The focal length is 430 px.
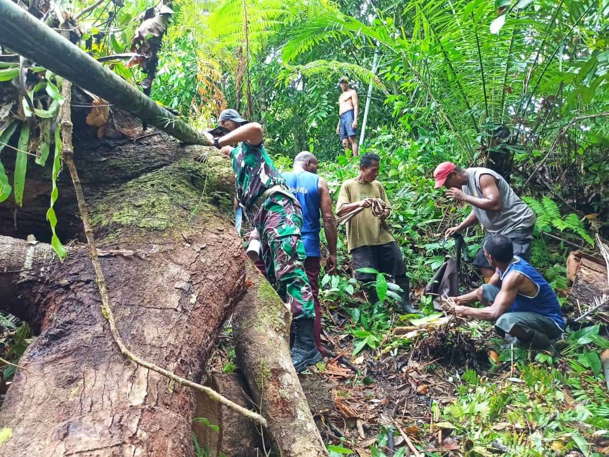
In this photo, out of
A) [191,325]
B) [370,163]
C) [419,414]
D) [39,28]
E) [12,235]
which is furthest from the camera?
[370,163]

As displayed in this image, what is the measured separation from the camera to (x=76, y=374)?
52.7 inches

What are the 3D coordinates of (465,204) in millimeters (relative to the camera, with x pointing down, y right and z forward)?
(-296, 1952, 5215)

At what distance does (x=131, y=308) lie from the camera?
62.2 inches

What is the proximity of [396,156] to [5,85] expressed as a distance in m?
5.86

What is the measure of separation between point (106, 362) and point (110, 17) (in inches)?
86.0

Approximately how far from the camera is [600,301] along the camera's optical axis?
146 inches

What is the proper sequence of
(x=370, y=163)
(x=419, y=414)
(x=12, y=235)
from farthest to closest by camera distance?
(x=370, y=163) > (x=419, y=414) > (x=12, y=235)

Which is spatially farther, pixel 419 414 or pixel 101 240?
pixel 419 414

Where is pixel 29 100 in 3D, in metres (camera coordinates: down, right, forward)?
(-0.55, -1.18, 1.84)

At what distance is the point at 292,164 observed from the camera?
8.53 meters

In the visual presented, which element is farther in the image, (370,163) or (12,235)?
(370,163)

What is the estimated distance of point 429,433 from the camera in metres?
2.58

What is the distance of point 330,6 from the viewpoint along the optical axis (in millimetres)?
5867

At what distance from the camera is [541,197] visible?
16.5 feet

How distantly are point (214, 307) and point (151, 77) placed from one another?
153 centimetres

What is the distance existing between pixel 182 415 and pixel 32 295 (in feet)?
2.80

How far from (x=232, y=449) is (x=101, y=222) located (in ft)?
3.88

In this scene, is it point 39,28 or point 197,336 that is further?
point 197,336

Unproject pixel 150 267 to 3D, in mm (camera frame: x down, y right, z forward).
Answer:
(160, -625, 1757)

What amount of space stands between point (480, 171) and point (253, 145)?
2279 millimetres

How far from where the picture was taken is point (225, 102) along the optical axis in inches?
186

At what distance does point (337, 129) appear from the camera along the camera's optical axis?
28.8 ft
